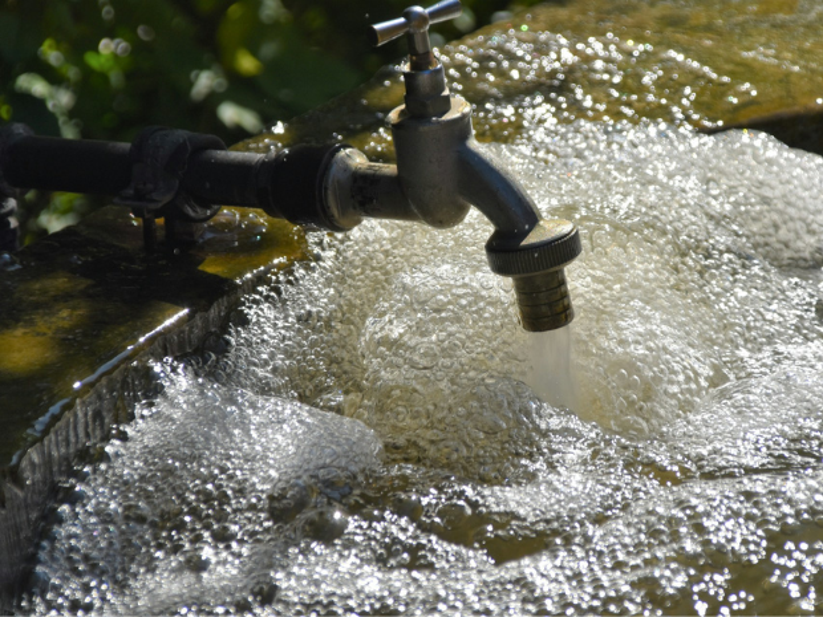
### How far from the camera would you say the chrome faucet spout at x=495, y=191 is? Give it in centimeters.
49.9

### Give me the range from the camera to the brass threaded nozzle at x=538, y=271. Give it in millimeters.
490

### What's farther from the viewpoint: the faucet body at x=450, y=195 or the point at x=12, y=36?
point at x=12, y=36

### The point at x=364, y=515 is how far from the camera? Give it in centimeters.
48.3

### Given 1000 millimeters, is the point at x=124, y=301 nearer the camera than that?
yes

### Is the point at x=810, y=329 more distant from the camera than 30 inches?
no

